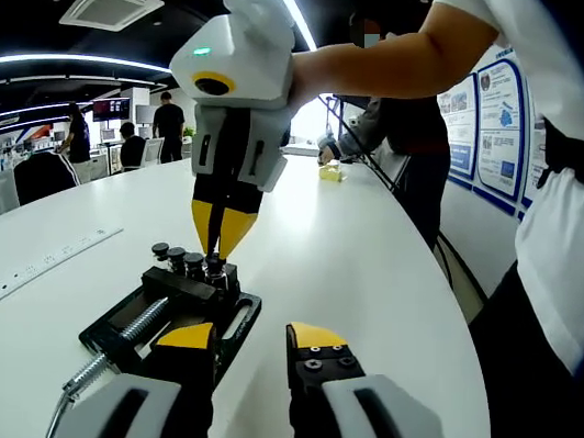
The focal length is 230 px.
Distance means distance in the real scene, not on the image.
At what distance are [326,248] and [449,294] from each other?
21.3 centimetres

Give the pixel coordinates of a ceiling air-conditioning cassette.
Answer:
(110, 7)

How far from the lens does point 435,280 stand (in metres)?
0.296

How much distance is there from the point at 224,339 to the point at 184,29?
4.630 m

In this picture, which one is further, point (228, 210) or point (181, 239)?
point (181, 239)

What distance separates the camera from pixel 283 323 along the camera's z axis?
0.213 meters

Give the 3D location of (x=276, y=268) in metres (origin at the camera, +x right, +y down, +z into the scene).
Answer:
(-0.021, 0.066, 0.306)

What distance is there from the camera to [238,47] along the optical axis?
0.309 ft

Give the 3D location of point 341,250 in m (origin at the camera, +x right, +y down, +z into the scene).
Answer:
(0.082, 0.051, 0.369)

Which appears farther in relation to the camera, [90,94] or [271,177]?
[90,94]

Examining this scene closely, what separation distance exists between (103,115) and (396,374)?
3.802 m

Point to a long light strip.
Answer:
(290, 3)

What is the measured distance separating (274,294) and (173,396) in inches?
8.26

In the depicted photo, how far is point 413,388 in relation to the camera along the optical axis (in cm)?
13.8

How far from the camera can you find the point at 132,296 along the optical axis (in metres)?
0.197

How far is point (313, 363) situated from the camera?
0.074 m

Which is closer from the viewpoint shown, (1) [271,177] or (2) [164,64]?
(1) [271,177]

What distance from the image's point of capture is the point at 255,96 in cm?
13.2

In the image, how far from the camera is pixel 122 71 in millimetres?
3610
